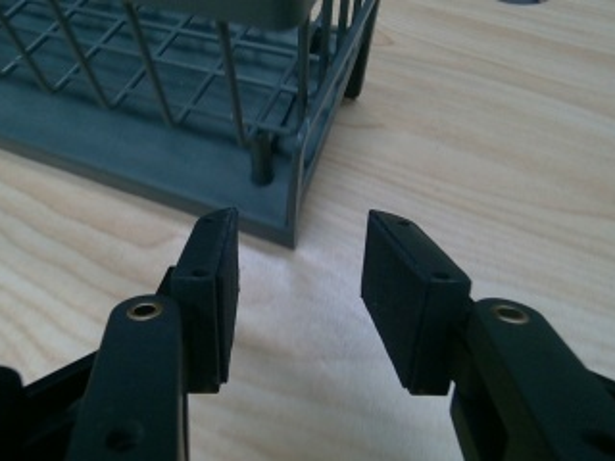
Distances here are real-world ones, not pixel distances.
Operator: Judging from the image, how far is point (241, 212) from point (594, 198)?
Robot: 149 mm
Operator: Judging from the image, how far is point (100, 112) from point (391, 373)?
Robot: 166 mm
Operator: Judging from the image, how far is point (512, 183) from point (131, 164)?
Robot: 165 mm
